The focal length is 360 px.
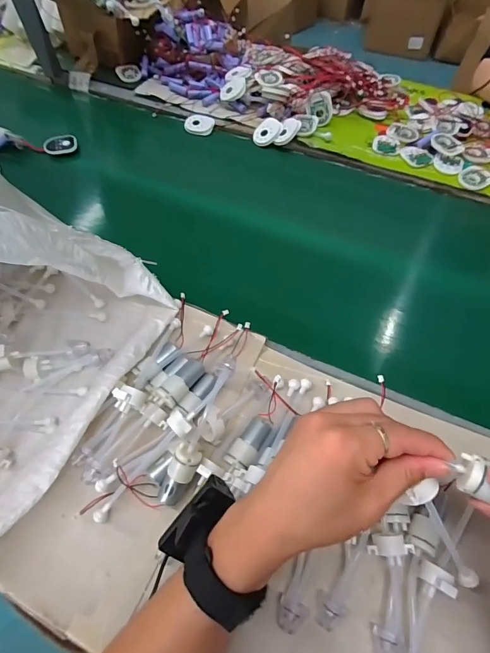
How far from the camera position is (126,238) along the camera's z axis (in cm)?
52.3

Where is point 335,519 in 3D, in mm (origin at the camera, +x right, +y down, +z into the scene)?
(57, 122, 228)

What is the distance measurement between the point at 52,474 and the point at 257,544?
225mm

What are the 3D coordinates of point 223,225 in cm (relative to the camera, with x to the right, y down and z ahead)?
(-3.7, -17.1, 61.3)

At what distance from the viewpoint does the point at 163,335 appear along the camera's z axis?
450mm

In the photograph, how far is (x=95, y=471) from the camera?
0.35m

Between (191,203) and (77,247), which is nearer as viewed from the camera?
(77,247)

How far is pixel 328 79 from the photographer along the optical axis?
751 mm

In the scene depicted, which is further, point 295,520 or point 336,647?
point 336,647

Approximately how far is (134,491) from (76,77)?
0.91 meters

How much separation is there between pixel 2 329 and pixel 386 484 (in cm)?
45.3

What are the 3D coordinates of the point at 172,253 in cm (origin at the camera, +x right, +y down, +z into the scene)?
(-11.5, -11.5, 57.0)

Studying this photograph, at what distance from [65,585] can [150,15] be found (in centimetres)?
97.4

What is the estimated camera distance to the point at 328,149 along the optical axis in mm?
686

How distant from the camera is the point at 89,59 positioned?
0.84m

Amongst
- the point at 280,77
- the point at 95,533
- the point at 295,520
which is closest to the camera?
the point at 295,520

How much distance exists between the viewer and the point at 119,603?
0.33m

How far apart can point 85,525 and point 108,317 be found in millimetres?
242

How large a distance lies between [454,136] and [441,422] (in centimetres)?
57.7

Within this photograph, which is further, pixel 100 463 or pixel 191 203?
pixel 191 203

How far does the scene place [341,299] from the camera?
0.71 m

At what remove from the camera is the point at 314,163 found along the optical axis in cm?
67.3

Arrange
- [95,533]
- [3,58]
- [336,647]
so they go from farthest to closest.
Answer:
[3,58]
[95,533]
[336,647]
